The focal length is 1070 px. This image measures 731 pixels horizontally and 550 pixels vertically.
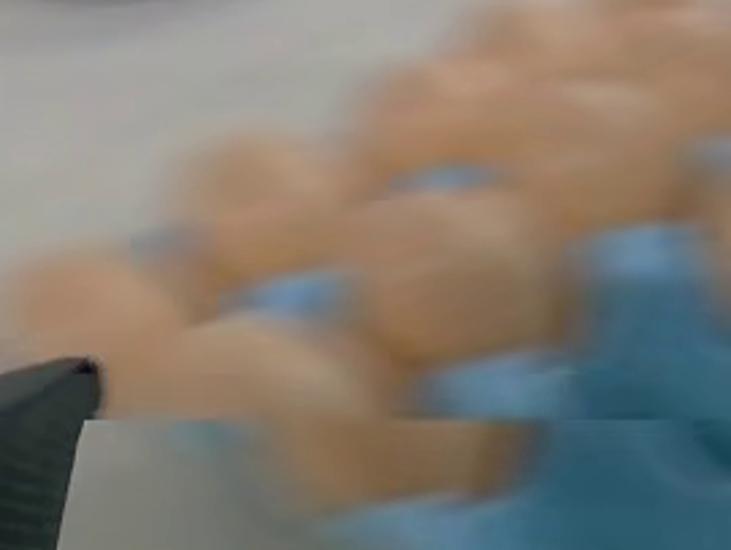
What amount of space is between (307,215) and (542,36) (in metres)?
0.100

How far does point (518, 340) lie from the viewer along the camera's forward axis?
193 millimetres

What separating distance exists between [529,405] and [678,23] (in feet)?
0.484

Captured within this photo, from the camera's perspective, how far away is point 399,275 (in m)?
0.197

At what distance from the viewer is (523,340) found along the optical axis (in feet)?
0.635

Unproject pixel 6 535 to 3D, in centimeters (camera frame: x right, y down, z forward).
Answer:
(-2.7, 2.0, 7.9)

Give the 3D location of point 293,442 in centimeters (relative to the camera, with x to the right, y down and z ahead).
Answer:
(-1.2, 2.8, 17.6)

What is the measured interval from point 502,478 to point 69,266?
0.302 feet

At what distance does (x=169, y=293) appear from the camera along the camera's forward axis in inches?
8.26

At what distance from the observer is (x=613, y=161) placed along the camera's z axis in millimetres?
234

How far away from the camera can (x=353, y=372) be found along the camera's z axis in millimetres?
185

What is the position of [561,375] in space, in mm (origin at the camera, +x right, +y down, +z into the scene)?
(35, 18, 189)

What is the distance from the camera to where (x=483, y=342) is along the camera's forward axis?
0.193 meters

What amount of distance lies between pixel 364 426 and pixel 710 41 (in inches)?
6.32

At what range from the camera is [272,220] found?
22.6 cm

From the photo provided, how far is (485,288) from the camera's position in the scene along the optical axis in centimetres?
19.5
